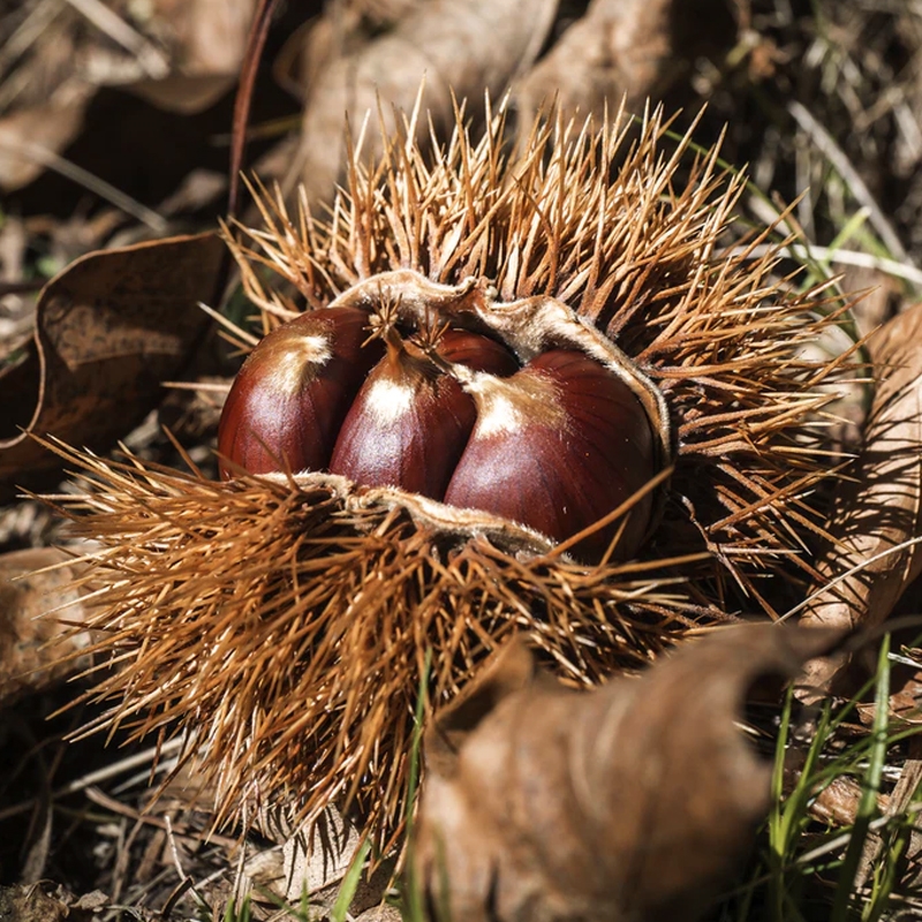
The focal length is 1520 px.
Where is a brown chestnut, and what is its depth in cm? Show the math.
Pixel: (558, 451)
Edge pixels: (470, 388), (650, 504)
Apparent span = √((650 - 470)² + (504 - 388)²) = 214 px
True span ≈ 2.5 cm
Distance from the camera = focal length · true span / apparent span = 1520 · 2.5 / 214 = 17.8 cm
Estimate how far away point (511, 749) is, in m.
0.15
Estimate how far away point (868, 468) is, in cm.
21.2
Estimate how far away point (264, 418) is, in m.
0.18
